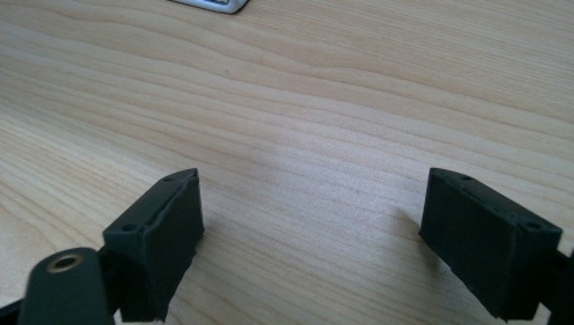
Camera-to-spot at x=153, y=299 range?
6.1 centimetres
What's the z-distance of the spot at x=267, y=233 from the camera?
10.6 centimetres
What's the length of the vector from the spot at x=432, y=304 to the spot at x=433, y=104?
8.6 centimetres
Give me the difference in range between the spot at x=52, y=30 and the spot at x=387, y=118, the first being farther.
2.7 centimetres
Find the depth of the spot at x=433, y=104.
13.6 centimetres
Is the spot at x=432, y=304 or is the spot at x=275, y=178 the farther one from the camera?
The spot at x=275, y=178
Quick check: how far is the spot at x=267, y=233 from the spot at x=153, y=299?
5.0 centimetres
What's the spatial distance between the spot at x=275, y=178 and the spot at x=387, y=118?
5.8 centimetres
